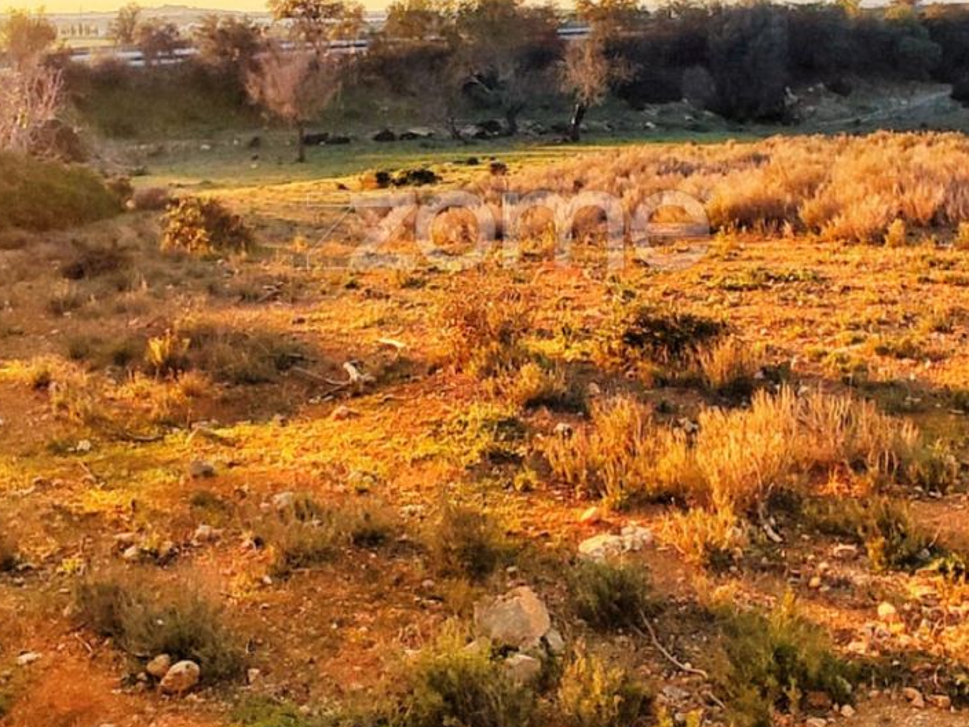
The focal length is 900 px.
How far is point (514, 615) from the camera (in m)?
3.98
